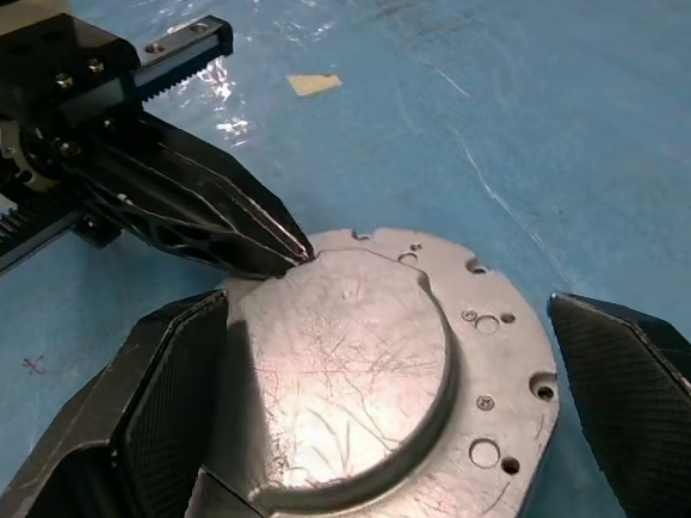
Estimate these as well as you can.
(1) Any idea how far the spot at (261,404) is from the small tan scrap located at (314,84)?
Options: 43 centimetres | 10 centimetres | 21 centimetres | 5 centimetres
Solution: 21 centimetres
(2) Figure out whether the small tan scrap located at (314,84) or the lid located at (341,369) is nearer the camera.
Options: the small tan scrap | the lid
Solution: the lid
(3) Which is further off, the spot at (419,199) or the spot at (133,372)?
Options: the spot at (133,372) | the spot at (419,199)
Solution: the spot at (419,199)
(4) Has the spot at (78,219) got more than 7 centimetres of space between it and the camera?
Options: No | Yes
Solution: Yes
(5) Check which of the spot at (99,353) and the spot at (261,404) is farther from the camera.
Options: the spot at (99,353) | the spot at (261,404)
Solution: the spot at (99,353)
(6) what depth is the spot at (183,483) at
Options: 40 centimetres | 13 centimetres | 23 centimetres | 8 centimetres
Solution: 8 centimetres
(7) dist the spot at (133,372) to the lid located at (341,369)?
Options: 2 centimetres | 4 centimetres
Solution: 4 centimetres
